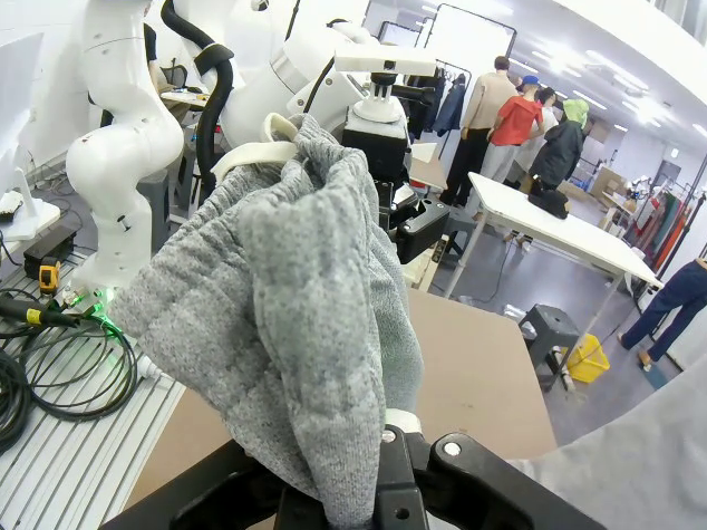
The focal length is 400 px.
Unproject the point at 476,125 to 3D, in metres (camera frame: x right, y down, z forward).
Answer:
(1.266, -1.441, 3.868)

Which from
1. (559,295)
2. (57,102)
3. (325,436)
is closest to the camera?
(325,436)

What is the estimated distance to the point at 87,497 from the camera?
0.41 meters

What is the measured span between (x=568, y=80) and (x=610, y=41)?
2.18m

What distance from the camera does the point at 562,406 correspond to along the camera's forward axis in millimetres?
1997

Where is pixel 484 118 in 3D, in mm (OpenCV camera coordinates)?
(1323, -1485, 3769)

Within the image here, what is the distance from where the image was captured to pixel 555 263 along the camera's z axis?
3.83 metres

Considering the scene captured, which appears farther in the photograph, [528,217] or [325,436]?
[528,217]

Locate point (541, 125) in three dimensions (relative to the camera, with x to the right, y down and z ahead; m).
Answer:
(1.848, -1.384, 3.529)

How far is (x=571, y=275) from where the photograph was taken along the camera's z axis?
370.6 cm

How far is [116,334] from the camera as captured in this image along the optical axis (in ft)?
2.19

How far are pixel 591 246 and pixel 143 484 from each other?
2.02m

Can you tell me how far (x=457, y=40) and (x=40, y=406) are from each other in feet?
14.87

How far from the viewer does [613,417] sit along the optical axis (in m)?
2.01

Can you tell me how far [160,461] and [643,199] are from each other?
577.4 centimetres

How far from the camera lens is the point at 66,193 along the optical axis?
248.7 centimetres

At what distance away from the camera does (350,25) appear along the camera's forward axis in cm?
187.9

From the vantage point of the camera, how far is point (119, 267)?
662 mm

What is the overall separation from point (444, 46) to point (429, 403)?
4.22 m

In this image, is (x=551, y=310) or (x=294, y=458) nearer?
(x=294, y=458)

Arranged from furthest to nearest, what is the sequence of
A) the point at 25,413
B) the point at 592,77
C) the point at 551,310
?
1. the point at 592,77
2. the point at 551,310
3. the point at 25,413

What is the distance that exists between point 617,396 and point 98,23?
10.032 feet

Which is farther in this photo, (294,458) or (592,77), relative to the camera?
(592,77)
